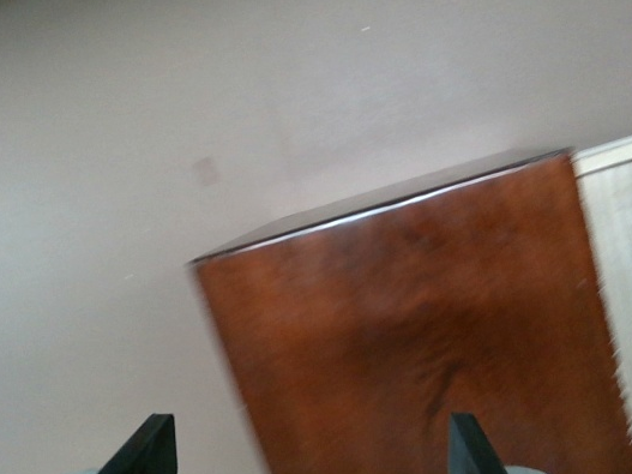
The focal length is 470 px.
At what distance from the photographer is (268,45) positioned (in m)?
0.49

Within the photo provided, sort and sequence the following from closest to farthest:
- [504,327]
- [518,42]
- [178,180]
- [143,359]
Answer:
[504,327], [518,42], [178,180], [143,359]

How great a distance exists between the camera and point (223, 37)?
50.3 centimetres

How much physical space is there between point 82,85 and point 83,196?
0.411ft

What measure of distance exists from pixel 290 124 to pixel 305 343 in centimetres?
27.0

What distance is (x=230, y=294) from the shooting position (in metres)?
0.32

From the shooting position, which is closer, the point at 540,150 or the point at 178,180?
the point at 540,150

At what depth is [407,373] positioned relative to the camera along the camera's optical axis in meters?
0.30

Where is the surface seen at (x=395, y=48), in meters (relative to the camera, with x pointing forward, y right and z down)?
(0.469, 0.080, -0.189)

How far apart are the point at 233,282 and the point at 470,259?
0.518 ft

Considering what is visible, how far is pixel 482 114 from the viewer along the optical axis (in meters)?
0.46

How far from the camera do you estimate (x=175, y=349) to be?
58.0 cm

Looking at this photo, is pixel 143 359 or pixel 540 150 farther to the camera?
pixel 143 359

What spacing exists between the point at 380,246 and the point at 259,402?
14.4cm

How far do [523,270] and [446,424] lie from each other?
0.381 ft

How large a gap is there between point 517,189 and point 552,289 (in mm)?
66

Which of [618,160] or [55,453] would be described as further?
[55,453]

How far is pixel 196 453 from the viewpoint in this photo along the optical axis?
23.64 inches

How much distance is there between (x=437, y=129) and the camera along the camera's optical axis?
47.3 cm

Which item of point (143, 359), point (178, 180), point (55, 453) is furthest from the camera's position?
point (55, 453)

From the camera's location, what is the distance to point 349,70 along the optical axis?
482mm

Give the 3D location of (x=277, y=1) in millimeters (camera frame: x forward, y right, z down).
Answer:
(485, -39, -240)

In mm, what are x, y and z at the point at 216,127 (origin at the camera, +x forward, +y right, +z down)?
(521, -109, -119)
